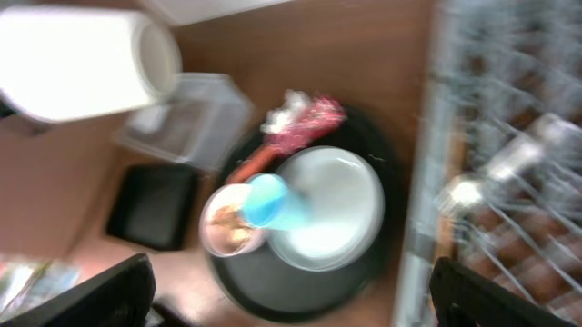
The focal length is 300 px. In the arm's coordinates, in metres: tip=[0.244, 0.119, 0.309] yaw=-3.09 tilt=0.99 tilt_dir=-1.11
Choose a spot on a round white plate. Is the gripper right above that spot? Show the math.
Round white plate: pixel (328, 173)
Where the gripper would land: (416, 292)
Error right in the picture ≈ -0.118 m
Error up in the picture ≈ 0.181 m
Picture right, in the arm's axes = (cos(yaw), sin(yaw)) = (cos(-3.09), sin(-3.09)) = (-0.999, -0.052)
Picture up, in the arm's axes = (-sin(yaw), cos(yaw)) = (0.052, -0.999)
Move = error right × picture right + error up × picture up = -0.118 × (-0.999, -0.052) + 0.181 × (0.052, -0.999) = (0.127, -0.175) m
Target = tip + move = (0.244, 0.119) + (0.127, -0.175) = (0.371, -0.056) m
Length of the move = √(0.127² + (-0.175)²) = 0.216 m
Lined up (within 0.02 m)? 0.216 ≥ 0.02, so no
